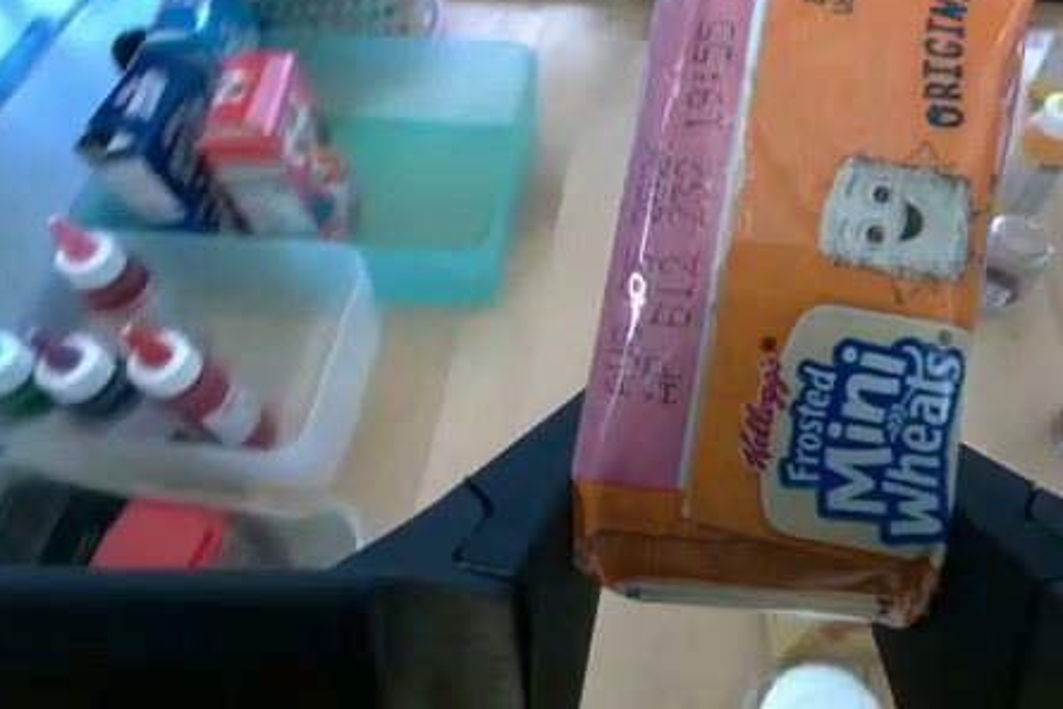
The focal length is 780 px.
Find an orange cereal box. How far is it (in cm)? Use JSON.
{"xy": [808, 259], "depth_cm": 7.3}
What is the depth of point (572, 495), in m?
0.07
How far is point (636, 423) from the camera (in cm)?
7.4
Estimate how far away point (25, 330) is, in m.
0.43
